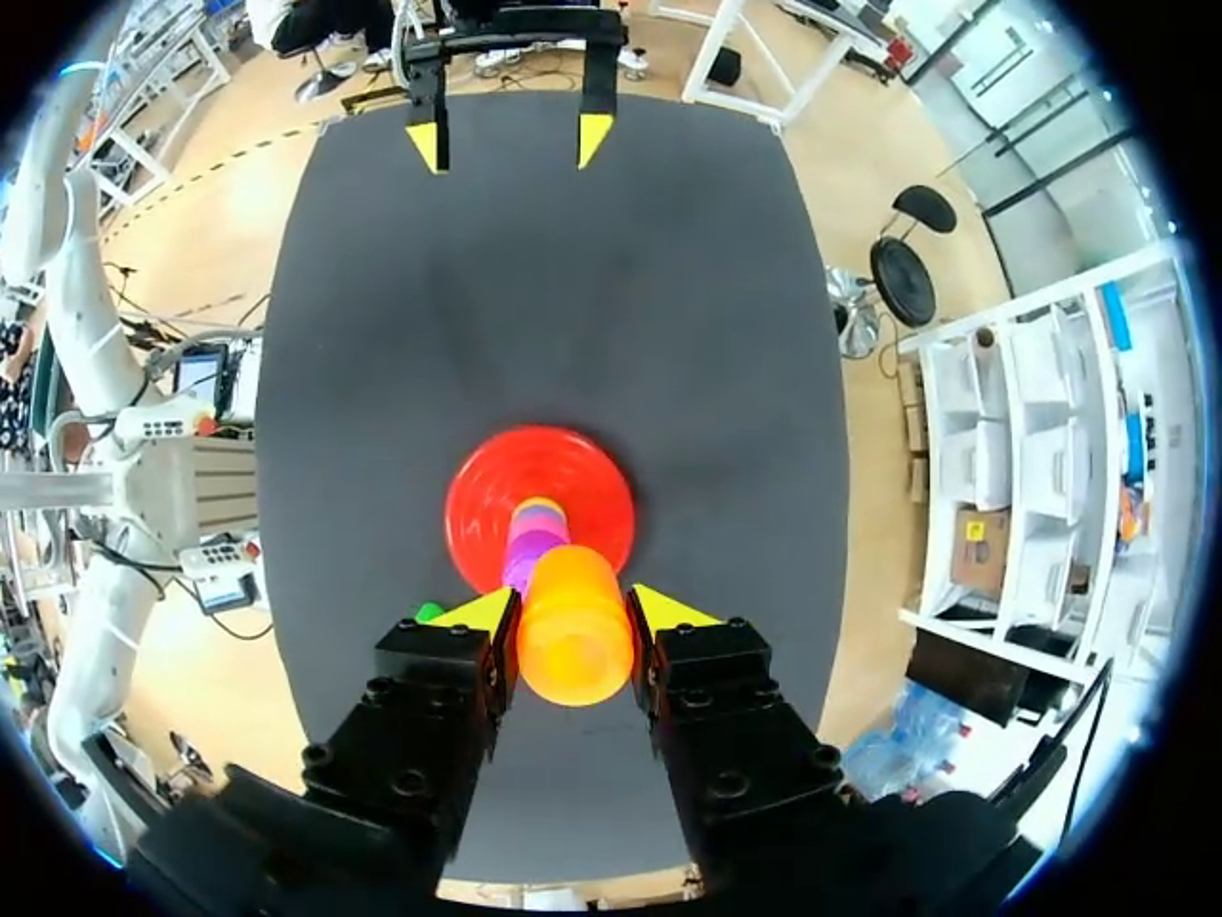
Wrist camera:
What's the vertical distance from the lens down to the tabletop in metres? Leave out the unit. 0.370
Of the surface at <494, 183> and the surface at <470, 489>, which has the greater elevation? surface at <470, 489>
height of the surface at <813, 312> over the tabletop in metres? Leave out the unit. 0.000
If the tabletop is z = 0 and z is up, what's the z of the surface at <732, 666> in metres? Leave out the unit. 0.296
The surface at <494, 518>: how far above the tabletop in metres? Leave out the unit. 0.024
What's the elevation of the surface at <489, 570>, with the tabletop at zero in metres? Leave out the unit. 0.025
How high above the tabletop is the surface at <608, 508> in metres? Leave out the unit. 0.021
